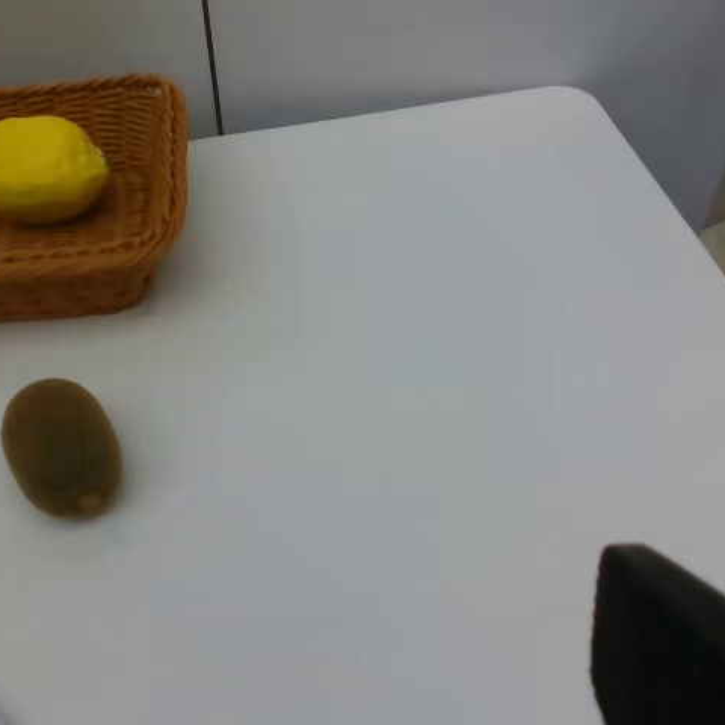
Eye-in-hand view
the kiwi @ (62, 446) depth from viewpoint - 43 centimetres
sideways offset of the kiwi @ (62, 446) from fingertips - Left by 9 centimetres
